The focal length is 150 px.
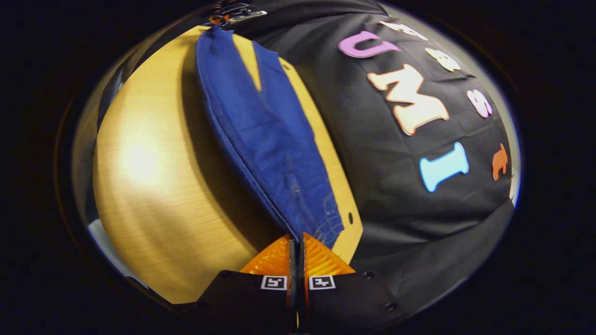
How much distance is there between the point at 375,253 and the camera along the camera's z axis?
623 millimetres

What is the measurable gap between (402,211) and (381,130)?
1.423ft

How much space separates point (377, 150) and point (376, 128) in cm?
10.6

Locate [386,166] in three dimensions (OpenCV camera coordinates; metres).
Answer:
(0.372, -0.024, 0.555)

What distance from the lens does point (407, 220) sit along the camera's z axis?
1.810 feet

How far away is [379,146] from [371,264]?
702 millimetres

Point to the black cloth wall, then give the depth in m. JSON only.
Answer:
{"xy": [409, 186], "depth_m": 0.519}

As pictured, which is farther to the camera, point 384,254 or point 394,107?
point 384,254

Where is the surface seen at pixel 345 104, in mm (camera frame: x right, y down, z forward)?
(208, -341, 583)

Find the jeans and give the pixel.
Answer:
(270, 135)

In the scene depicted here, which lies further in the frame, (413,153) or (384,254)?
(384,254)

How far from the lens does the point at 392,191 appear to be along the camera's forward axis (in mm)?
560

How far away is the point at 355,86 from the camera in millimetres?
529

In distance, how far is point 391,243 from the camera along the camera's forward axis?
0.594 meters

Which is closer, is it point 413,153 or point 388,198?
point 413,153

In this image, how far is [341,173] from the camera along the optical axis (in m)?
0.627

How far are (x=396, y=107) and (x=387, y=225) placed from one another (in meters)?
0.631

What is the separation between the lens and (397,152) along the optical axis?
522mm

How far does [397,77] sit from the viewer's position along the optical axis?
16.64 inches
